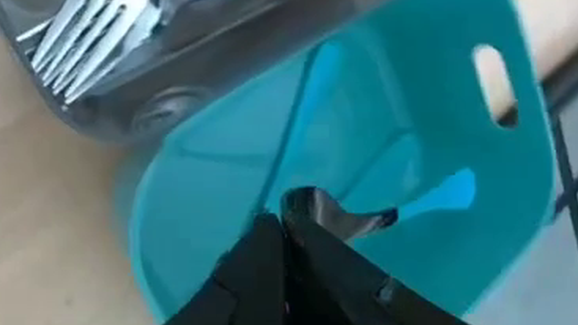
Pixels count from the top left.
estimated 3D distance, the point at (100, 95) to the point at (407, 33) = 16 centimetres.
the point at (407, 33) camera distance = 27 centimetres.
estimated 3D distance, the point at (440, 63) to the point at (348, 117) = 5 centimetres.
farther one between the point at (232, 134) and the point at (100, 95) = The point at (232, 134).
distance the point at (232, 134) to the point at (82, 46) = 9 centimetres.
the point at (440, 63) depth estimate = 27 centimetres.
distant one of the point at (348, 117), the point at (82, 46) = The point at (348, 117).
depth of the point at (62, 273) = 22 centimetres.
